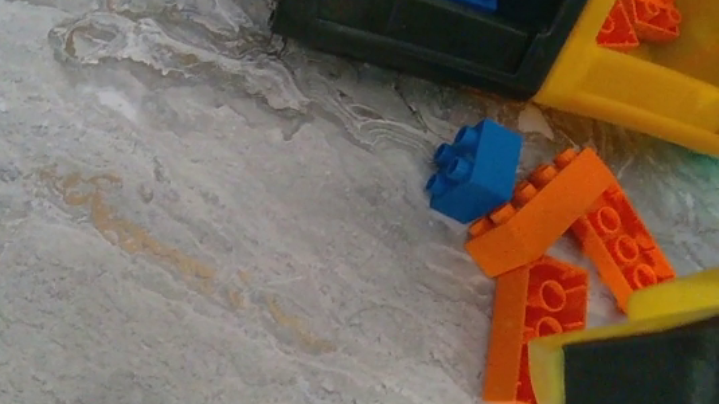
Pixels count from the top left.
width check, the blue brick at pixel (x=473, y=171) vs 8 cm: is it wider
nope

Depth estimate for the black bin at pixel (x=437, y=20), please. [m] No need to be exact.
0.21

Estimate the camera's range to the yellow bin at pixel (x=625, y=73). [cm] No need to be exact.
23

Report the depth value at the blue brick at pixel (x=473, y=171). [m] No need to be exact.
0.21

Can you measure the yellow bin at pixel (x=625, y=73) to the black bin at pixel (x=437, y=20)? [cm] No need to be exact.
9

